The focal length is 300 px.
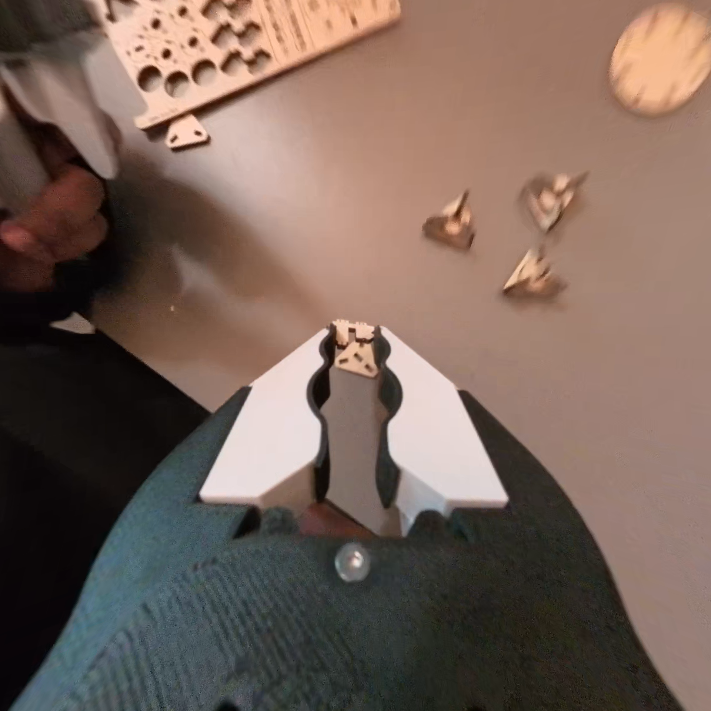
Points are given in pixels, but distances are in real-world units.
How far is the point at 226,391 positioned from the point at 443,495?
0.184 m

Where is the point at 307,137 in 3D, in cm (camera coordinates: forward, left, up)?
(19.7, 3.2, 14.4)

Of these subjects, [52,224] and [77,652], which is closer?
[77,652]

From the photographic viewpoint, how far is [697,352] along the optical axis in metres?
0.179

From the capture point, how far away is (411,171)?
19.2cm

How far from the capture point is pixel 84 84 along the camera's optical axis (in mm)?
116

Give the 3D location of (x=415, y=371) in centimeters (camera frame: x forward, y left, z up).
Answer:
(10.1, -2.0, -0.5)

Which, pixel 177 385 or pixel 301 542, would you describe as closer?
pixel 301 542

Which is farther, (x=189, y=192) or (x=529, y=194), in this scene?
(x=189, y=192)

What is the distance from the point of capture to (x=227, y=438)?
76mm

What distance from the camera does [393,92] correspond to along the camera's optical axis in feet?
0.627

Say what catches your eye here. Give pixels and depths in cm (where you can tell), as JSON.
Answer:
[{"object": "round wooden disc", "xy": [661, 57], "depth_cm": 17.3}, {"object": "loose triangular plate", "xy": [186, 134], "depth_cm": 20.1}, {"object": "grey table", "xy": [384, 192], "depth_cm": 19.4}, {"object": "small wooden assembly", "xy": [356, 352]}, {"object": "cut-out wooden sheet", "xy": [238, 50], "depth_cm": 19.5}]

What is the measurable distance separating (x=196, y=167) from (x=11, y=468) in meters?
0.210

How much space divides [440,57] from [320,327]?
0.186 metres

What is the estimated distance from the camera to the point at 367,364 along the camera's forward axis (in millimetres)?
199

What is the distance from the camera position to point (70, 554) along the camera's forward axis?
0.164m

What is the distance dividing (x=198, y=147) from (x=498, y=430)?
251 mm

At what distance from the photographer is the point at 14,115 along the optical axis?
14.1cm
